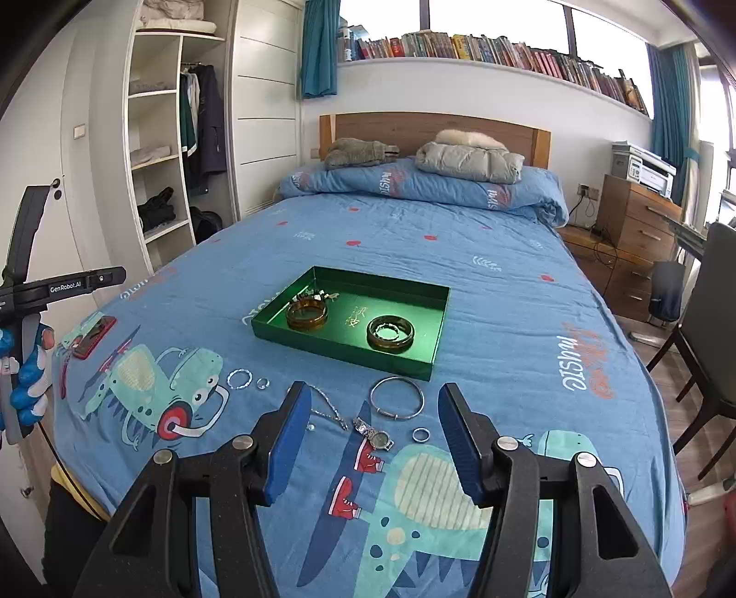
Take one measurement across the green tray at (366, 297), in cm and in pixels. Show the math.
True size ≈ 30.5 cm
Edge pixels: (276, 297), (440, 334)
Size in pixels = √((440 - 276)² + (334 - 297)²) = 168 px
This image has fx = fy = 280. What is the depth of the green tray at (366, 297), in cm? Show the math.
Distance = focal length × true size / size in pixels = 280 × 30.5 / 168 = 50.8 cm
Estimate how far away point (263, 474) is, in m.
0.065
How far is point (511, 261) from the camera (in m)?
0.756
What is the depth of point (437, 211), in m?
1.176
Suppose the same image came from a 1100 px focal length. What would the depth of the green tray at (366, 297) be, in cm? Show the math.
Distance = focal length × true size / size in pixels = 1100 × 30.5 / 168 = 199.7 cm
